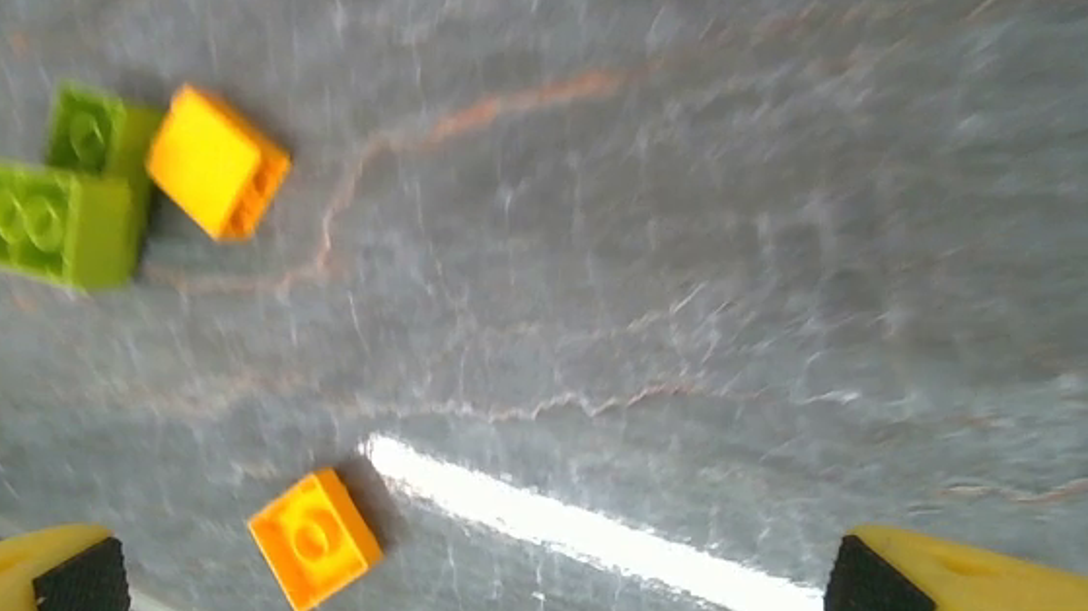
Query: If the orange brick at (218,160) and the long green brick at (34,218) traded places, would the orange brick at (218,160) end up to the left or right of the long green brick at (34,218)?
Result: left
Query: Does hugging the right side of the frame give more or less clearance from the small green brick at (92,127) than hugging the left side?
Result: more
